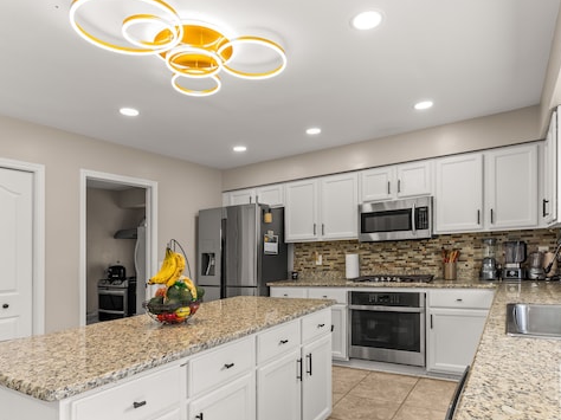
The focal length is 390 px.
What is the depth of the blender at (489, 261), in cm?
376.4
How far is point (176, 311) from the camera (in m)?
1.877
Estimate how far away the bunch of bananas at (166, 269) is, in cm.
196.6
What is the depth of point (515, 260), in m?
3.633
